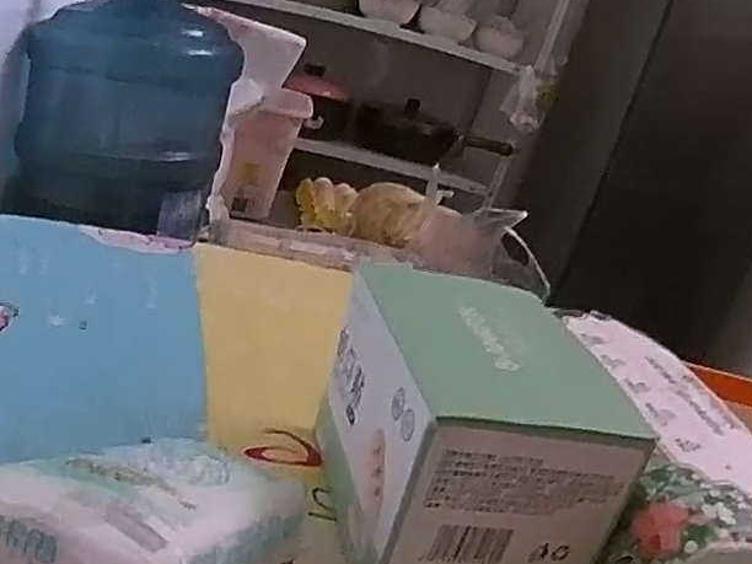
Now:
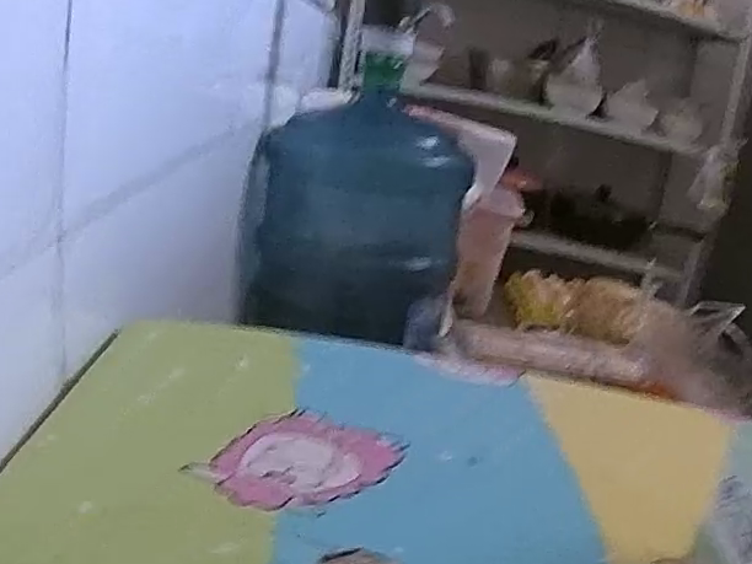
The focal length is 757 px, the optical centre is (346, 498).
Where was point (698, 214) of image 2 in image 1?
[509, 129]
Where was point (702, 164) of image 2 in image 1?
[517, 80]
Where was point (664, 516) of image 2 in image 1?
[289, 382]
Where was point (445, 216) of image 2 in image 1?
[209, 108]
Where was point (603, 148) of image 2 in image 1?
[423, 63]
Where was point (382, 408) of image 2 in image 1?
[11, 276]
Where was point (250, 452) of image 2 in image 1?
out of view
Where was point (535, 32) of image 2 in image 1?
out of view
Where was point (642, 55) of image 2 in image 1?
out of view
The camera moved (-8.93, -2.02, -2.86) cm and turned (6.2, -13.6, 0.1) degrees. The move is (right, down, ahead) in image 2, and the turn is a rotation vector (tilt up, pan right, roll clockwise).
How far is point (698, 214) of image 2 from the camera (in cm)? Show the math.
Same point in image 1: (509, 129)
Lens distortion: too large to triangulate
Depth by eye ≈ 175.0 cm
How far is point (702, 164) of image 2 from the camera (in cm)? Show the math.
Same point in image 1: (517, 80)
Lens distortion: too large to triangulate
Depth by eye ≈ 164.7 cm
